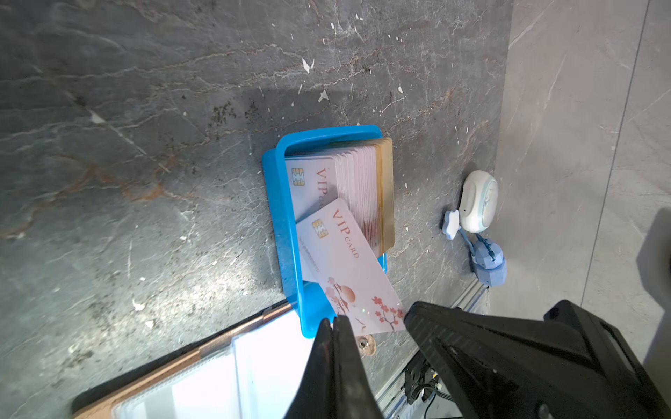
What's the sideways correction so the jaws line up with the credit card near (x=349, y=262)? Right: 9 mm.
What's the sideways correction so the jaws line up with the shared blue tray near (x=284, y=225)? Left: 31 mm.
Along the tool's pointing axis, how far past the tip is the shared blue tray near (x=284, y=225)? About 60 mm.
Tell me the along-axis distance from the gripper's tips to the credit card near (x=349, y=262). About 52 mm.
